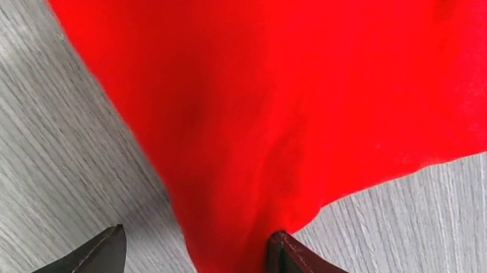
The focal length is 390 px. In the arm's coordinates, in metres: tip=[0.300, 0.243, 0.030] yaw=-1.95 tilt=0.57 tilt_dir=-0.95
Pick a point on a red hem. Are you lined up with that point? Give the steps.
Red hem: at (231, 262)
Going straight down, the gripper lands at: (193, 236)
Offset right in the picture ≈ 0.015 m
Offset up in the picture ≈ -0.012 m
Picture right, in the arm's axes = (cos(yaw), sin(yaw)) = (cos(-1.95), sin(-1.95)) = (-0.370, -0.929)
Picture up, in the arm's axes = (-sin(yaw), cos(yaw)) = (0.929, -0.370)
Move = offset right · picture right + offset up · picture up = 0.015 · (-0.370, -0.929) + (-0.012) · (0.929, -0.370) = (-0.017, -0.009) m
Target = tip + move = (0.300, 0.243) + (-0.017, -0.009) = (0.283, 0.234) m
Length of the move = √((-0.017)² + (-0.009)²) = 0.019 m
Lined up (within 0.02 m)? 0.019 < 0.02, so yes
